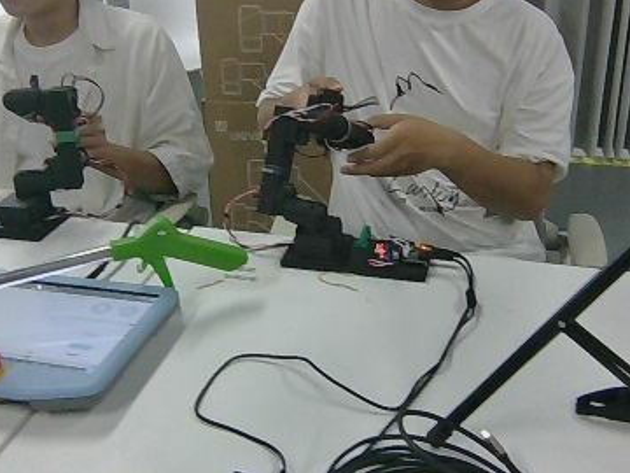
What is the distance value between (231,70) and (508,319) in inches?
68.24

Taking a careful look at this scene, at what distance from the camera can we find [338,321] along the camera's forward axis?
0.98m

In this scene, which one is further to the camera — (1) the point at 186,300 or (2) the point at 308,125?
(2) the point at 308,125

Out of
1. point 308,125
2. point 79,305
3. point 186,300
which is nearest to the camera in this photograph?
point 79,305

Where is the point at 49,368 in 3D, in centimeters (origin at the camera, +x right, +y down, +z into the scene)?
(-27.6, 13.7, 85.7)

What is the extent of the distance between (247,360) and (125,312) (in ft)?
0.51

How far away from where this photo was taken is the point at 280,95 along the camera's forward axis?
1472 mm

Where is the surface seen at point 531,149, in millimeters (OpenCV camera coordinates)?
(373, -150, 1395)

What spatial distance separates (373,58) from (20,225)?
0.65 meters

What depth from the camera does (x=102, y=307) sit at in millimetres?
964

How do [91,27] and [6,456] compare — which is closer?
[6,456]

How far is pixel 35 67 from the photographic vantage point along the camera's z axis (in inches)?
59.50

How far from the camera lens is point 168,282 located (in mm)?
993

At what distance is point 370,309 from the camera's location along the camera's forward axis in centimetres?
100.6

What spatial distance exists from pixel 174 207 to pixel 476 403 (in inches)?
36.54

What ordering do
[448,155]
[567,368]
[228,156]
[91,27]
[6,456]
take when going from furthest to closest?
[228,156], [91,27], [448,155], [567,368], [6,456]

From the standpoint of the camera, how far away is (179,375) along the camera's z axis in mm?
897

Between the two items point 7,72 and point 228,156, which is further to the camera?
point 228,156

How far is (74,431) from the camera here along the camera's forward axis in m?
0.82

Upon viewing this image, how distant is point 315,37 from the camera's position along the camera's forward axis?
4.869 feet

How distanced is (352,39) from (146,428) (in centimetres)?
86.1

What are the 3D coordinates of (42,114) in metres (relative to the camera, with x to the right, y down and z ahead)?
(-0.379, -0.170, 1.138)

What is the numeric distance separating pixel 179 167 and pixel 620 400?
0.94 metres
